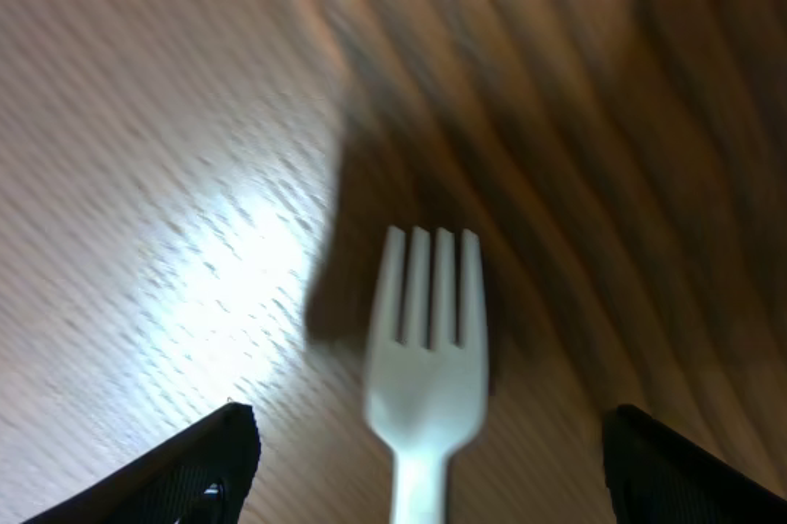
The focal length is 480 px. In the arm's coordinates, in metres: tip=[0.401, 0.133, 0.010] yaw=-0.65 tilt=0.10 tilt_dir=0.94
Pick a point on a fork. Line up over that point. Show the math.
Fork: at (426, 376)
Going straight down, the gripper lands at: (417, 395)
Gap right in the picture ≈ 0.003 m
Gap up in the picture ≈ 0.005 m
Picture right, in the arm's axes = (cos(yaw), sin(yaw)) = (cos(-0.65), sin(-0.65)) = (0.796, -0.605)
Picture up, in the arm's axes = (-sin(yaw), cos(yaw)) = (0.605, 0.796)
Move = gap right × picture right + gap up × picture up = 0.003 × (0.796, -0.605) + 0.005 × (0.605, 0.796) = (0.005, 0.002) m
New position = tip + move = (0.401, 0.133) + (0.005, 0.002) = (0.406, 0.135) m
Length of the move = √(0.005² + 0.002²) = 0.005 m
Already lined up (within 0.02 m)? 0.005 < 0.02, so yes
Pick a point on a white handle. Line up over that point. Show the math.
White handle: at (420, 488)
Going straight down, the gripper lands at: (417, 395)
Gap right in the picture ≈ 0.002 m
Gap up in the picture ≈ -0.027 m
Picture right, in the arm's axes = (cos(yaw), sin(yaw)) = (cos(-0.65), sin(-0.65)) = (0.796, -0.605)
Picture up, in the arm's axes = (-sin(yaw), cos(yaw)) = (0.605, 0.796)
Move = gap right × picture right + gap up × picture up = 0.002 × (0.796, -0.605) + (-0.027) × (0.605, 0.796) = (-0.015, -0.023) m
New position = tip + move = (0.401, 0.133) + (-0.015, -0.023) = (0.386, 0.110) m
Length of the move = √((-0.015)² + (-0.023)²) = 0.027 m
Already lined up (within 0.02 m)? 0.027 ≥ 0.02, so no
